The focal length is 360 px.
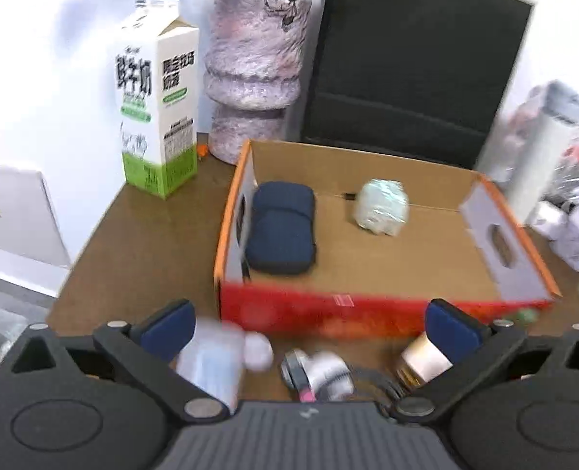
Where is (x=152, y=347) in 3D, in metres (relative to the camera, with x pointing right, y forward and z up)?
(-0.044, 0.106, -0.036)

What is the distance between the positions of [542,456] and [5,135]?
3.057 ft

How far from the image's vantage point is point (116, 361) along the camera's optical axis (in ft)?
0.252

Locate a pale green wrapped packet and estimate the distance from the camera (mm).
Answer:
(383,207), 395 mm

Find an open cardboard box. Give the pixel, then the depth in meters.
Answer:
(431, 263), 0.404 meters

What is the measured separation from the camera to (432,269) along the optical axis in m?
0.397

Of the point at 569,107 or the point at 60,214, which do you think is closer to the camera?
the point at 569,107

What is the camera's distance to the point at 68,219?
76.4 centimetres

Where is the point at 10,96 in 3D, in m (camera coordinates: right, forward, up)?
(-0.591, 0.548, 0.275)

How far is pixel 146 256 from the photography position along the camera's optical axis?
359mm

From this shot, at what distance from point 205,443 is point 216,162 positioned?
47.9 centimetres

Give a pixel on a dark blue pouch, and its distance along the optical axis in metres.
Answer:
(281, 229), 0.367 metres

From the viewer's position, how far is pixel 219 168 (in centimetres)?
49.2

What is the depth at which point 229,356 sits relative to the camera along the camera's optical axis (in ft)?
0.739

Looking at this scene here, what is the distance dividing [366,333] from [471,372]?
0.245m

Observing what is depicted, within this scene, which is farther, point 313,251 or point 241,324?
point 313,251

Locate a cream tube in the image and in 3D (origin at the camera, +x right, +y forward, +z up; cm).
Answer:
[425,361], at (10.6, 26.2, -10.2)

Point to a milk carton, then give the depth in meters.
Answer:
[159,103], 0.343 meters

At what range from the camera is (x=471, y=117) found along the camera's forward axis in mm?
420

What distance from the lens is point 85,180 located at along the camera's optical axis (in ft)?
2.233

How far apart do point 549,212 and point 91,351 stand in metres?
0.638

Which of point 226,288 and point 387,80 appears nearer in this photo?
point 226,288

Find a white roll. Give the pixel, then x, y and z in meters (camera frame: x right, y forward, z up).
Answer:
(321, 373), at (0.023, 0.267, -0.108)
